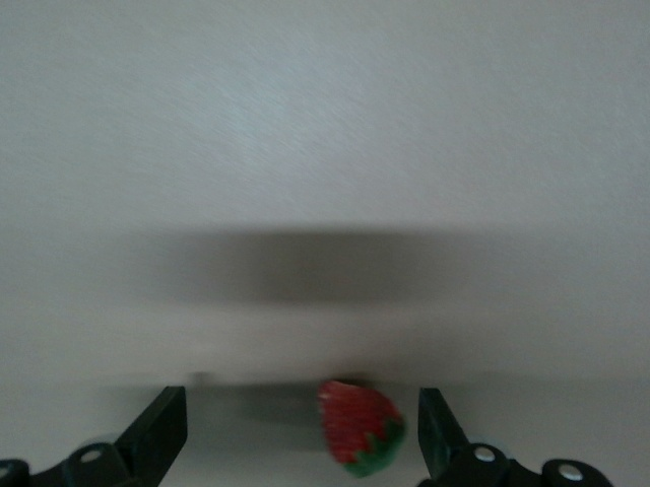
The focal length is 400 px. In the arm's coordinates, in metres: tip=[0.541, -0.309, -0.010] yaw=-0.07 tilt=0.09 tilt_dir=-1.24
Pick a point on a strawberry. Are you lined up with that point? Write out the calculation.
Strawberry: pixel (362, 421)
Spot straight below the gripper: (303, 396)
Error right in the image ≈ 0.022 m
Error up in the image ≈ 0.004 m
Image right, in the arm's axes = (cos(yaw), sin(yaw)) = (cos(-0.07), sin(-0.07)) = (0.998, -0.070)
Image up, in the arm's axes = (-sin(yaw), cos(yaw)) = (0.070, 0.998)
Move = error right * image right + error up * image up = 0.022 * (0.998, -0.070) + 0.004 * (0.070, 0.998) = (0.022, 0.002) m
New position = tip + move = (0.541, -0.309) + (0.022, 0.002) = (0.563, -0.307) m
Length of the move = sqrt(0.022^2 + 0.002^2) = 0.022 m
Lined up (within 0.02 m)? 0.022 >= 0.02, so no
